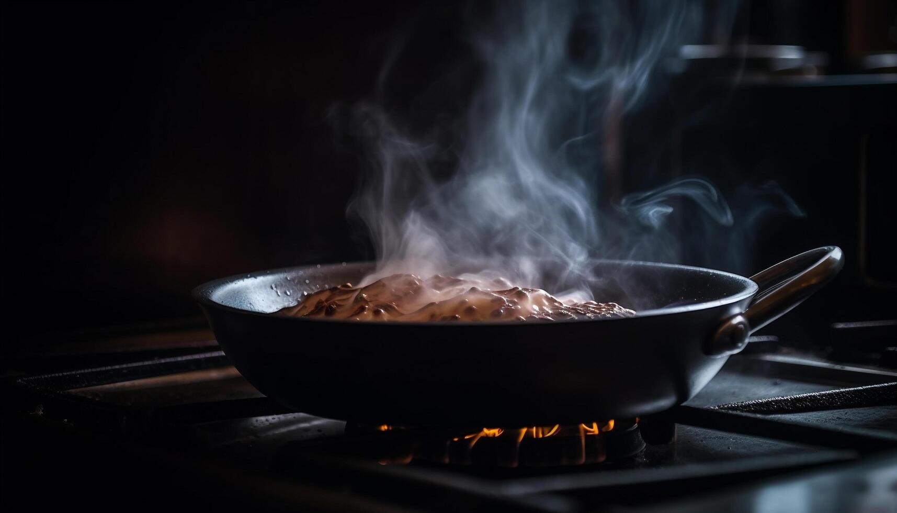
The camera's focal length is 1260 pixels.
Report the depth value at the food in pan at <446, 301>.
About 648 mm from the camera.
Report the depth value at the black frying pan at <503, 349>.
About 561 mm from the camera.
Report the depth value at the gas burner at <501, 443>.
About 621 mm from the camera.
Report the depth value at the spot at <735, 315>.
About 606 mm from the camera.
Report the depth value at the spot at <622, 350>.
About 573 mm from the camera.
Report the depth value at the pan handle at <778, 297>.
About 643 mm from the camera.
